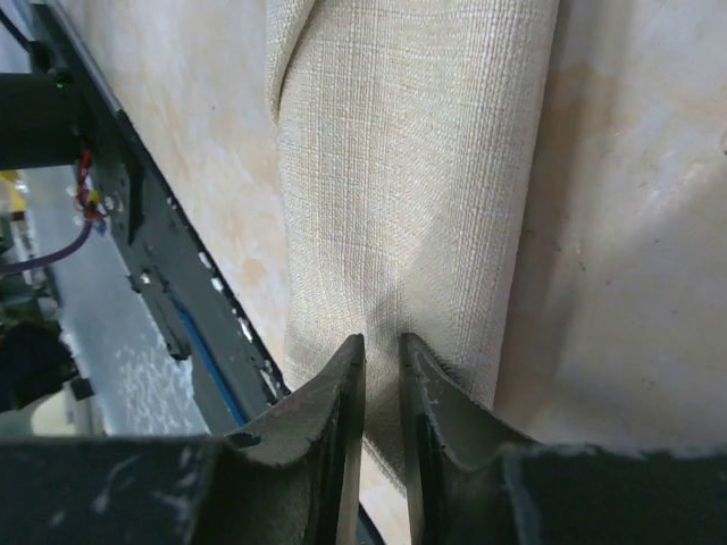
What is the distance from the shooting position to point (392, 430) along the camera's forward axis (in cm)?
14.0

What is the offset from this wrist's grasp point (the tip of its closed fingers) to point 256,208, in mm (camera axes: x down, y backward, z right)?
(-49, -66, -52)

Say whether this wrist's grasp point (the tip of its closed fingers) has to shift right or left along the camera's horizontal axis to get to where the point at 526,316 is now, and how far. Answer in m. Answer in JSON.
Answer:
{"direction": "right", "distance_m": 0.034}

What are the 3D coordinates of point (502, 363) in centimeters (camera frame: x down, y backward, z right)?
(2.5, -13.0, 3.8)

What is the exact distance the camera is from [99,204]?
399 millimetres

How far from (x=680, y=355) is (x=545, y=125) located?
0.055 meters

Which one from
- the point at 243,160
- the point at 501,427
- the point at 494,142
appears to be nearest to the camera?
the point at 501,427

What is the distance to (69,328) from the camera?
72.5 centimetres

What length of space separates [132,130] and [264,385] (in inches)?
7.30

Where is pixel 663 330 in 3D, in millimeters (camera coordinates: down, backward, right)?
(12, -94, 61)

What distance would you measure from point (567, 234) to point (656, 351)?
0.030 metres

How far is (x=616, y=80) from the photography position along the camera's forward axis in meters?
0.089

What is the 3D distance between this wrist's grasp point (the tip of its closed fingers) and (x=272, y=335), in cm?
10.1

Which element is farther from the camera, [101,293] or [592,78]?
[101,293]

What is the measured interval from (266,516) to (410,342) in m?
0.089

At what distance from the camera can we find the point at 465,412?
0.283ft

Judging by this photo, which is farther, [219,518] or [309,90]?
[309,90]

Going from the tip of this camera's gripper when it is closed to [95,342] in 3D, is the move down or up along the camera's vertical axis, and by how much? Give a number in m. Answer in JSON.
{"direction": "down", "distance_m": 0.060}

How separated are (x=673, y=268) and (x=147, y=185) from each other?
0.302 meters

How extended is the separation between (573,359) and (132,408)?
0.516m

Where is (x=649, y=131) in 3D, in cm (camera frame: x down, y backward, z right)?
(-2.6, -8.7, 5.3)

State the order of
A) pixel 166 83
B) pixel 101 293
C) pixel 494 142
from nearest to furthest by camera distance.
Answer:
pixel 494 142 < pixel 166 83 < pixel 101 293

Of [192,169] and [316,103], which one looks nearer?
[316,103]

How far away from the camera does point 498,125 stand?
105 mm

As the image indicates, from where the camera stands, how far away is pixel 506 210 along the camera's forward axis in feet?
0.364

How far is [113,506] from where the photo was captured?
0.104ft

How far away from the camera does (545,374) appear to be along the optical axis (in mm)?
120
